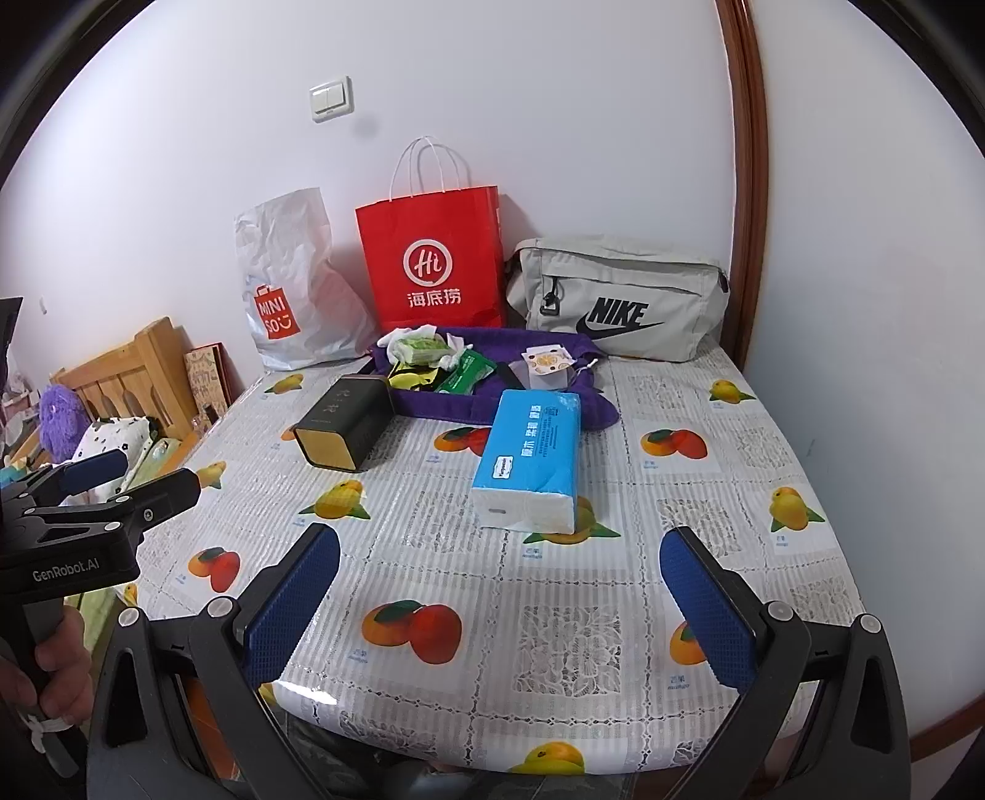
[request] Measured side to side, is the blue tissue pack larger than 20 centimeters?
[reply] No
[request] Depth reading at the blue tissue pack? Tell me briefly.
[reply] About 33.7 centimeters from the camera.
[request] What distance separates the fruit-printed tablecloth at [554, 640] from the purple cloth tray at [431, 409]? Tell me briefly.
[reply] approx 32.8 centimeters
